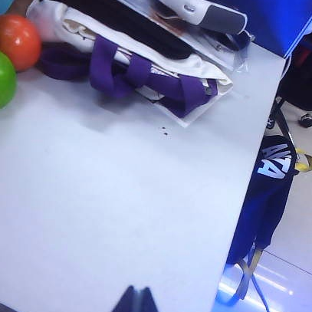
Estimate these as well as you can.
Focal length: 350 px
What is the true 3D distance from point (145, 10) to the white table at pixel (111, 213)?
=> approximately 0.362 metres
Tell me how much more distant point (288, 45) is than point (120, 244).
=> approximately 0.318 metres
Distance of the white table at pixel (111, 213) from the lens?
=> approximately 0.429 metres
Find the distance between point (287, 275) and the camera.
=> approximately 1.281 metres
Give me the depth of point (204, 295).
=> approximately 0.400 metres
